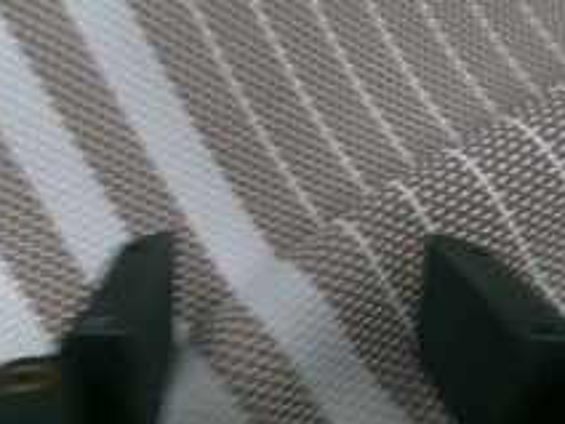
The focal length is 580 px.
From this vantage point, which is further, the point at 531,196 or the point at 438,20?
the point at 438,20

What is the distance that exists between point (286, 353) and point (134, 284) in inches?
1.22

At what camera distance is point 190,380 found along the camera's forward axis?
0.292 feet

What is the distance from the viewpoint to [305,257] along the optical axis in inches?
4.17

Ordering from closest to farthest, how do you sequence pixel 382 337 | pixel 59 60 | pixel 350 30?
pixel 382 337 → pixel 59 60 → pixel 350 30

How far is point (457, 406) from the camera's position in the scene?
8.2cm

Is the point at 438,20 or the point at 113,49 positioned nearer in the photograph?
the point at 113,49

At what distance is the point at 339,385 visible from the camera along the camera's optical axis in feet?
0.296

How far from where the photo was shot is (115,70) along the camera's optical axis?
12.9 centimetres

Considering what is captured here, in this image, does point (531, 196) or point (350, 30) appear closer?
point (531, 196)

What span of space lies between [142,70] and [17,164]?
3.5 centimetres

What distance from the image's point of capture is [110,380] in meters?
0.066

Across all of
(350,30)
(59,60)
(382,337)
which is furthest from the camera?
(350,30)

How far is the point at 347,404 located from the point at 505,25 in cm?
11.4

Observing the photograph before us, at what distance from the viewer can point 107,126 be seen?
0.126 m

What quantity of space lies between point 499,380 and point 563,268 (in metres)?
0.044

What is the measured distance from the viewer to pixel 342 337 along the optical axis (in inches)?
3.62

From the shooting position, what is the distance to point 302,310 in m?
0.092

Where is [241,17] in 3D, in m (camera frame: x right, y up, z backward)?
(-0.010, 0.046, -0.139)

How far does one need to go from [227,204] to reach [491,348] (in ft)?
0.225

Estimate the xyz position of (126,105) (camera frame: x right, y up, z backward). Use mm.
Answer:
(-35, 24, -128)

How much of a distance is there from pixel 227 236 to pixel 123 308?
0.055 metres

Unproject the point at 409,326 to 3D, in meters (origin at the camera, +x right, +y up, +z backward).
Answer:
(0.020, -0.019, -0.095)
